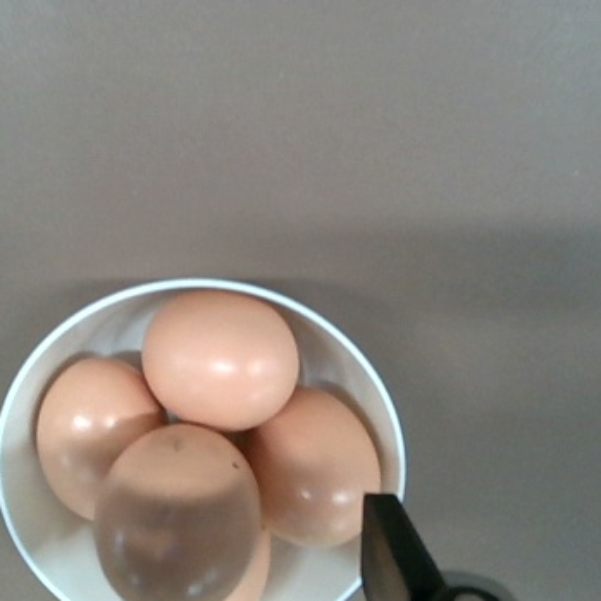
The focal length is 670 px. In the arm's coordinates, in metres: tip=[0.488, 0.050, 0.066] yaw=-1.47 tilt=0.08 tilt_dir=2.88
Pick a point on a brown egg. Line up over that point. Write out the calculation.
Brown egg: at (99, 407)
Spot straight below the gripper: (172, 507)
Offset right in the picture ~ -0.023 m
Offset up in the picture ~ 0.013 m
Picture right, in the arm's axes = (cos(yaw), sin(yaw)) = (cos(-1.47), sin(-1.47)) = (0.101, -0.995)
Picture up, in the arm's axes = (-sin(yaw), cos(yaw)) = (0.995, 0.101)
Move = offset right * picture right + offset up * picture up = -0.023 * (0.101, -0.995) + 0.013 * (0.995, 0.101) = (0.011, 0.024) m
New position = tip + move = (0.488, 0.050) + (0.011, 0.024) = (0.499, 0.074) m
Distance to move = sqrt(0.011**2 + 0.024**2) = 0.026 m
Lined up before the move (within 0.02 m)? 0.026 >= 0.02, so no
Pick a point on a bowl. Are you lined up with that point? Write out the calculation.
Bowl: at (312, 581)
Spot straight below the gripper: (172, 507)
Offset right in the picture ~ 0.040 m
Offset up in the picture ~ -0.045 m
Picture right, in the arm's axes = (cos(yaw), sin(yaw)) = (cos(-1.47), sin(-1.47)) = (0.101, -0.995)
Picture up, in the arm's axes = (-sin(yaw), cos(yaw)) = (0.995, 0.101)
Move = offset right * picture right + offset up * picture up = 0.040 * (0.101, -0.995) + (-0.045) * (0.995, 0.101) = (-0.041, -0.044) m
New position = tip + move = (0.488, 0.050) + (-0.041, -0.044) = (0.447, 0.006) m
Distance to move = sqrt((-0.041)**2 + (-0.044)**2) = 0.060 m
Lined up (within 0.02 m)? 0.060 >= 0.02, so no
